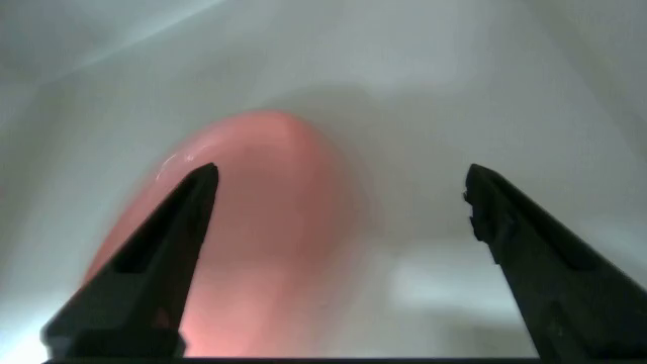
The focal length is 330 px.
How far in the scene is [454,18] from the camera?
0.590ft
